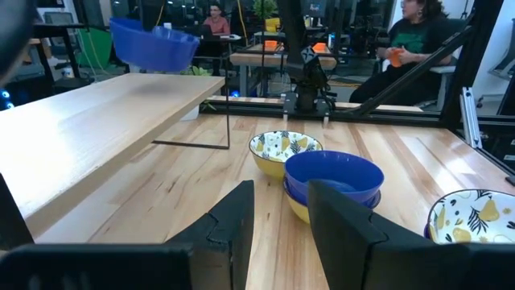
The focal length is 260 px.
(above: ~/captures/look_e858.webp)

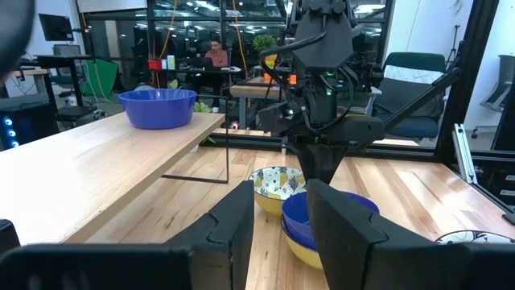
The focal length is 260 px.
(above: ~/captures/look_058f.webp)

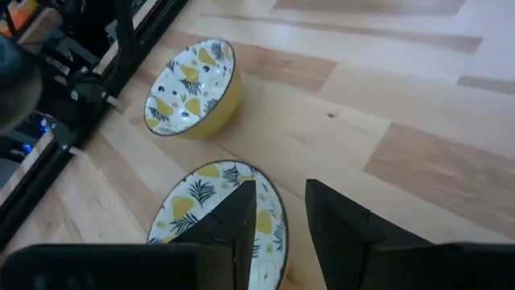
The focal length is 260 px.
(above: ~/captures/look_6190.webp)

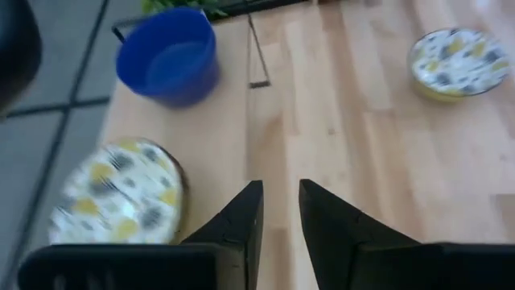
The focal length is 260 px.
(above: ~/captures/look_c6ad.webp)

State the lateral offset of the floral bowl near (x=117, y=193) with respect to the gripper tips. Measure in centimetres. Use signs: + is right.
-13.3
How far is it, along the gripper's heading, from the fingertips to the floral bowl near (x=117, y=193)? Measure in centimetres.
10.0
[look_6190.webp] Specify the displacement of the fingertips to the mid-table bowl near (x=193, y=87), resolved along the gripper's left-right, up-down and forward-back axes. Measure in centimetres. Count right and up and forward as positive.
(-9.3, 1.5, 23.3)
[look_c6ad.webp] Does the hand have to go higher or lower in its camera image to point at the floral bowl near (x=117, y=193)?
down
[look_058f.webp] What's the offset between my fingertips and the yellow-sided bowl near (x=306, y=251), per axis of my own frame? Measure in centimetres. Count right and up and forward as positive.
(4.3, -15.5, 13.9)
